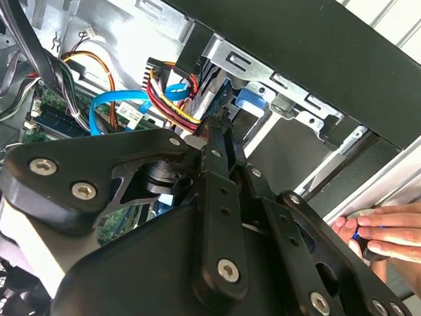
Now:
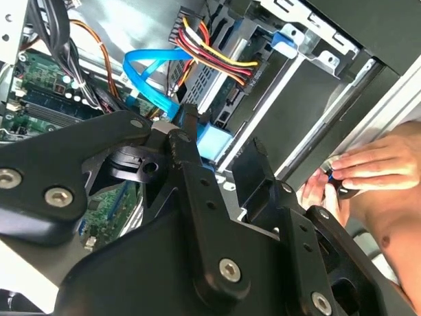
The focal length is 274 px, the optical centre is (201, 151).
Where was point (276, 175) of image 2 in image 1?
hidden
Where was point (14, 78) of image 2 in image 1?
[34, 99]
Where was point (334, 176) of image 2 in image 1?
[360, 234]
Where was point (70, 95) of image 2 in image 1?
hidden
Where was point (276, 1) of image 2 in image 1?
[229, 59]
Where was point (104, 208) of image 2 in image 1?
[111, 225]
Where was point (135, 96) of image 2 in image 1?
[133, 127]
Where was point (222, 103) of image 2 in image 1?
hidden
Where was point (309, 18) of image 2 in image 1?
[272, 78]
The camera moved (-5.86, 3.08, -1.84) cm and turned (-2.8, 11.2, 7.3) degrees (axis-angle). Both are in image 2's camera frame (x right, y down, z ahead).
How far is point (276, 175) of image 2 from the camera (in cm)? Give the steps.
Same point in image 1: hidden, so can't triangulate
Depth ~ 22.3 cm
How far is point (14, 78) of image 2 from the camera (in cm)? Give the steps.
Same point in image 1: (34, 99)
Lens distortion: small
Without the rotation = (34, 99) rotated by (2.8, -11.2, -7.3) degrees = (-60, 105)
Disparity in x = -60 - 14 = -74 px
Pixels from centre = -60 - 201 = -261 px
Depth = (focal length * move right - pixels from centre * move ahead) / disparity = (274 * (-5.86) - (-261) * (-1.84)) / (-74) = (-1605.64 - 480.24) / (-74) = -2085.88 / (-74) = 28.2 cm
